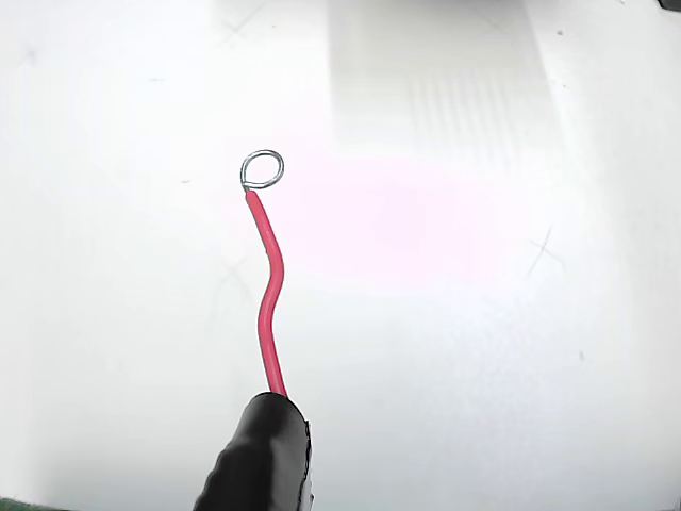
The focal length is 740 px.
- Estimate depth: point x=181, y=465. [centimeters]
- approximately 23.2 centimeters
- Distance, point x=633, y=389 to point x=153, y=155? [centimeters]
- approximately 20.5 centimeters
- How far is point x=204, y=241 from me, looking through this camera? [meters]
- approximately 0.267 meters
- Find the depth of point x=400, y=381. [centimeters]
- approximately 24.3 centimeters
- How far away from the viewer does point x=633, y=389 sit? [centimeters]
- approximately 23.8 centimeters
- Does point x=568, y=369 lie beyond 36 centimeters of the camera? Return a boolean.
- false
